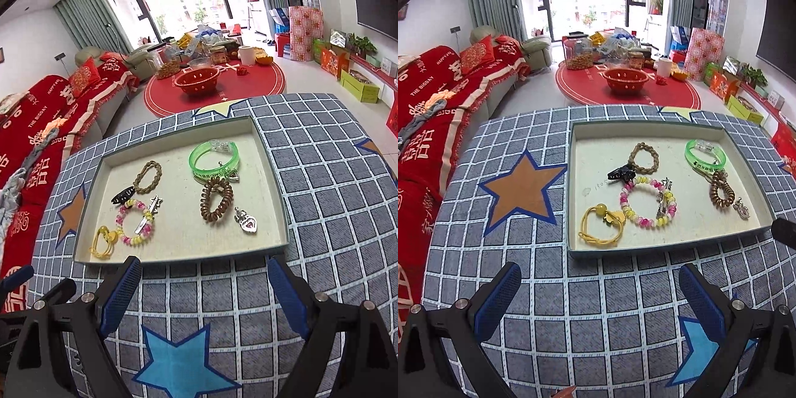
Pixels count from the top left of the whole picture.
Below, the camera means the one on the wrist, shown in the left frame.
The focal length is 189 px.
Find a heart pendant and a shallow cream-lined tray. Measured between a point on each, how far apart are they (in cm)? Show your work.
Heart pendant: at (247, 221), depth ≈ 21.6 cm
Shallow cream-lined tray: at (181, 240), depth ≈ 23.1 cm
Difference in the image plane ≈ 8.2 cm
Depth difference = 23.1 − 21.6 = 1.5 cm
Straight-line distance = √(difference in the image plane² + depth difference²) = √(8.2² + 1.5²) = 8.3 cm
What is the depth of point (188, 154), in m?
0.299
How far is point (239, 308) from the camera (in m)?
0.177
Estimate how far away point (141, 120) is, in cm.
150.8
